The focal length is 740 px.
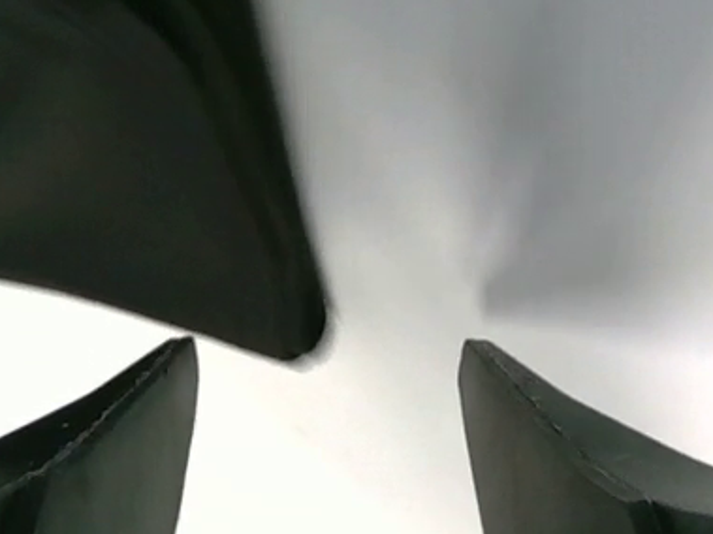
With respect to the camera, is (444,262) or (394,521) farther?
(394,521)

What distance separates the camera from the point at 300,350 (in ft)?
0.655

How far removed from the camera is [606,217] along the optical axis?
13.2 cm

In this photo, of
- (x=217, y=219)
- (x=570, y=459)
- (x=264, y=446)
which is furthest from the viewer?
(x=264, y=446)

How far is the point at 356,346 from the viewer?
193 mm

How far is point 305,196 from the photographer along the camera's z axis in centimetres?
15.7

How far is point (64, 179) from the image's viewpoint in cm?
17.7

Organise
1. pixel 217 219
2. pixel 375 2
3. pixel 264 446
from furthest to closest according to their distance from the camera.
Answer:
pixel 264 446
pixel 217 219
pixel 375 2

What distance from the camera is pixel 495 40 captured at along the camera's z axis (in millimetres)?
114

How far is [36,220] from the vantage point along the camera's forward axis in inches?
7.70

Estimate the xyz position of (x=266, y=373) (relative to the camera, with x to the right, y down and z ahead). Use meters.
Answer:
(-0.027, 0.032, 0.222)

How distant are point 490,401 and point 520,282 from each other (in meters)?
0.038

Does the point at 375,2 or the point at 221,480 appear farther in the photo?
the point at 221,480

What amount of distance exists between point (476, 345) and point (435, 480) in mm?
111

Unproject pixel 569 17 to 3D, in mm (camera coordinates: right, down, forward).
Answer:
(31, -36, 108)

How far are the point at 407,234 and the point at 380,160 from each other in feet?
0.063

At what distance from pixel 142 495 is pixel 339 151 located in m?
0.073

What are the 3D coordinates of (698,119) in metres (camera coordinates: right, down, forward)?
(0.051, -0.022, 0.112)

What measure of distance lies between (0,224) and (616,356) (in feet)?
0.541

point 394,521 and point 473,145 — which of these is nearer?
point 473,145

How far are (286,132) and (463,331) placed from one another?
6.3cm

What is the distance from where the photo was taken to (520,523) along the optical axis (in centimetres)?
10.2

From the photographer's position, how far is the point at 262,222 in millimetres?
164
